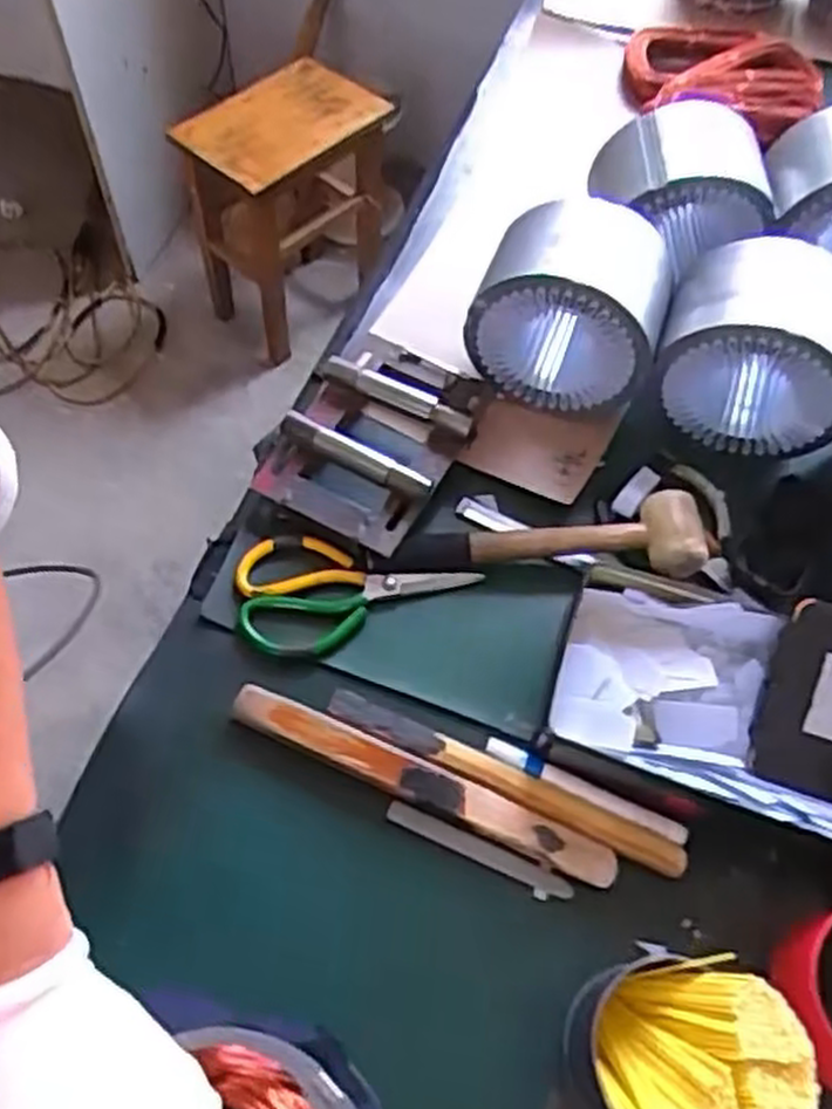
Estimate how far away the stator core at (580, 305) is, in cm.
76.5
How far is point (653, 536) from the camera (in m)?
0.689
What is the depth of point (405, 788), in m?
0.615
